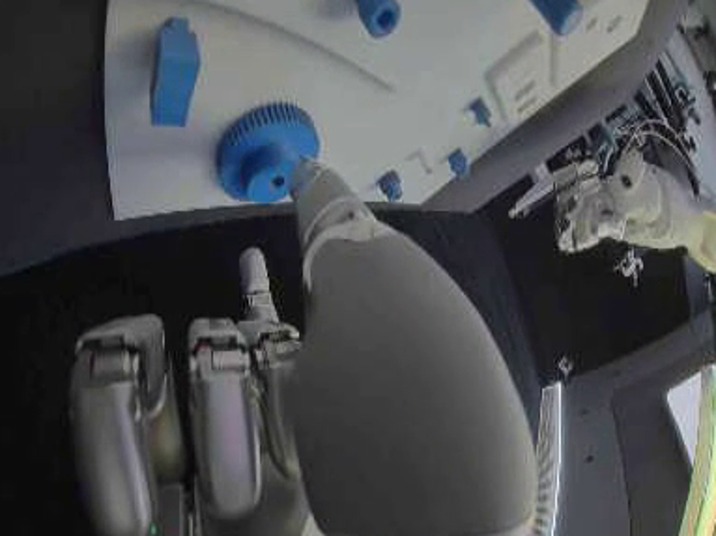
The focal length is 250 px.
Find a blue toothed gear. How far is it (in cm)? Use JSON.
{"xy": [258, 155], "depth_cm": 12.0}
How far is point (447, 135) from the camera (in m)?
0.209
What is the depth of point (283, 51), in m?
0.085
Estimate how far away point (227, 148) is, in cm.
11.4
